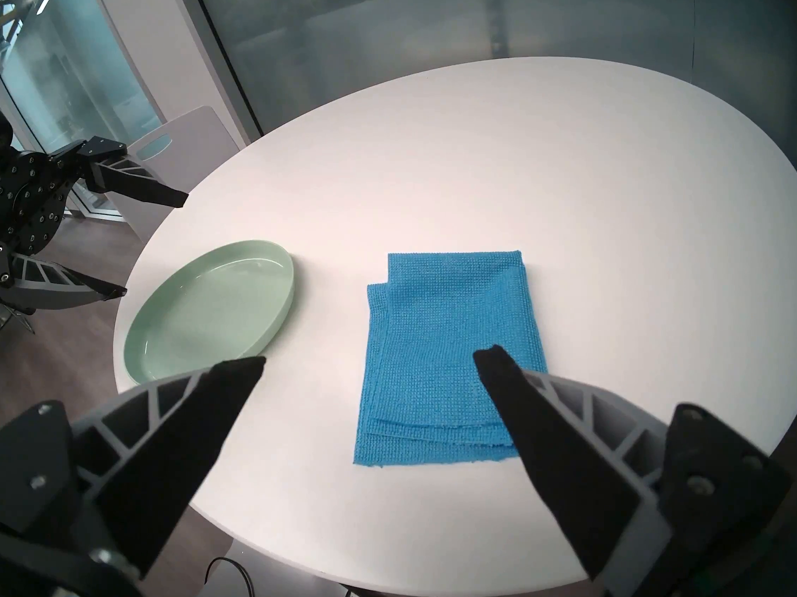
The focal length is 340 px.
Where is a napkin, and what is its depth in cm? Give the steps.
Location: (447, 364)
Opposite edges: (447, 253), (451, 463)
Span in pixels = √((451 − 447)² + (463 − 253)²) = 210 px
True span ≈ 14.3 cm
Distance from the camera = focal length × true span / span in pixels = 340 × 14.3 / 210 = 23.2 cm
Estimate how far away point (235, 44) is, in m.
1.105
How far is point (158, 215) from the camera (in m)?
0.985
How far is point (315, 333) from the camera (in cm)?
28.5
